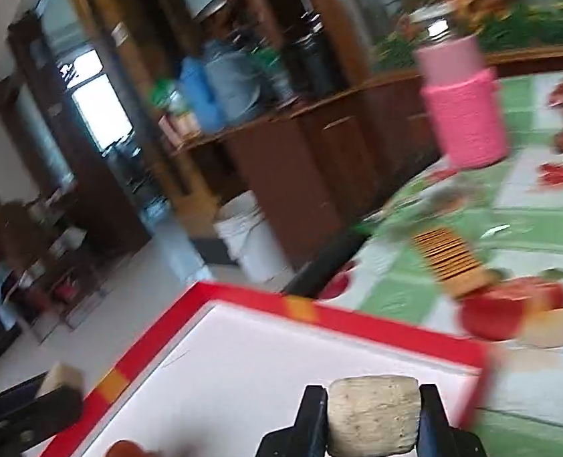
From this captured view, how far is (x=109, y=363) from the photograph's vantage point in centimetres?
208.1

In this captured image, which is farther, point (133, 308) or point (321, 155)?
point (133, 308)

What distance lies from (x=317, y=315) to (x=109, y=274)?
3.601m

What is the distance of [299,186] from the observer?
62.49 inches

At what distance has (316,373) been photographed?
24.8 cm

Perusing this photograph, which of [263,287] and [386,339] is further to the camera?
[263,287]

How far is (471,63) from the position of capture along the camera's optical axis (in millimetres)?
366

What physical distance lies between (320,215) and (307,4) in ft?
2.817

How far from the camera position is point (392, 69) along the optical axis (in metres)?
1.298

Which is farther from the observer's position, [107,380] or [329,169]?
[329,169]

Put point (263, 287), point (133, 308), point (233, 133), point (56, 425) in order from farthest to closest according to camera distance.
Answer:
point (133, 308)
point (263, 287)
point (233, 133)
point (56, 425)

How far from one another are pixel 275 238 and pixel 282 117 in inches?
24.92

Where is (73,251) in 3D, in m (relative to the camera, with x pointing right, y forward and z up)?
(-1.653, 2.953, -0.115)

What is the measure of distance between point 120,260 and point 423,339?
12.555ft

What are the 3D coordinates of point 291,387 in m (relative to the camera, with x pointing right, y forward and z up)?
(0.004, 0.247, -0.099)

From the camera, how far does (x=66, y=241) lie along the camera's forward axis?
292.5cm

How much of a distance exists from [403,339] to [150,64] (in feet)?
6.617

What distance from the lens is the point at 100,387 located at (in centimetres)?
29.7

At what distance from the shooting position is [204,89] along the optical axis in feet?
5.349

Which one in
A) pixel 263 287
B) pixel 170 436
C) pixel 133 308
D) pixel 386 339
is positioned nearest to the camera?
pixel 386 339

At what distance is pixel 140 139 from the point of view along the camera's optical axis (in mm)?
2226

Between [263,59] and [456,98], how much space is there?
131.5 cm

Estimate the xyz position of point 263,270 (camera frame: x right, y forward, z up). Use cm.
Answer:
(-9.0, 199.3, -20.3)
